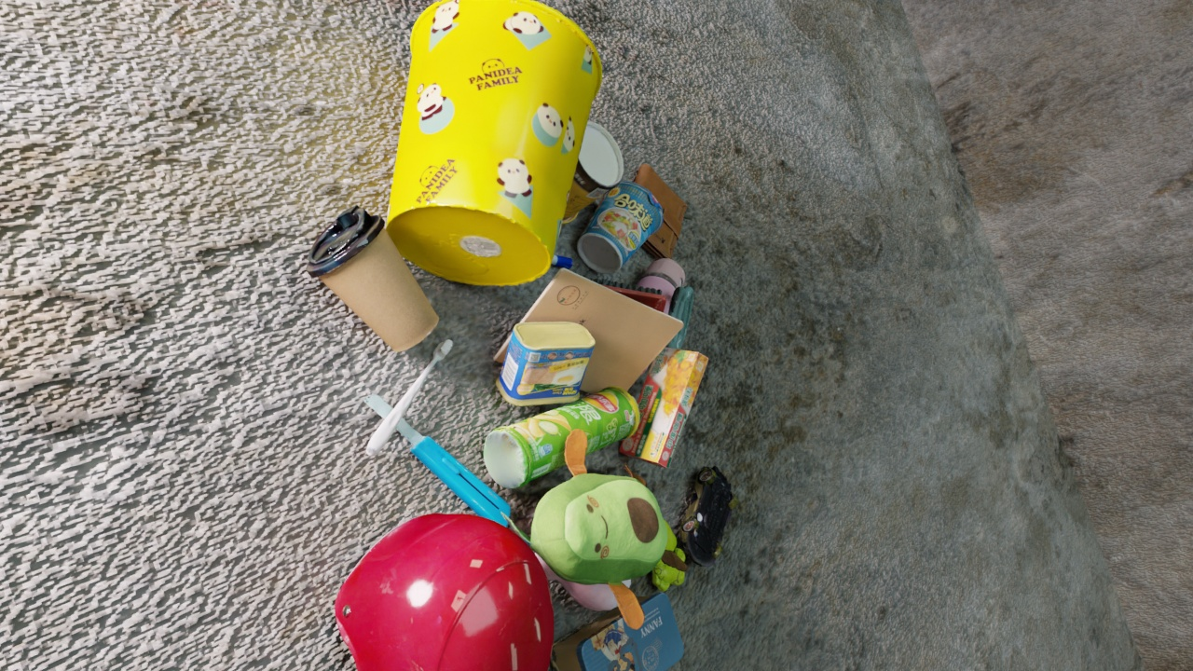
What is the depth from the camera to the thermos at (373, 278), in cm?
88.7
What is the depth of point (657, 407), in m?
1.121
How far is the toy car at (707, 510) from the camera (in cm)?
120.7
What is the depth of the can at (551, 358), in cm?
101.0
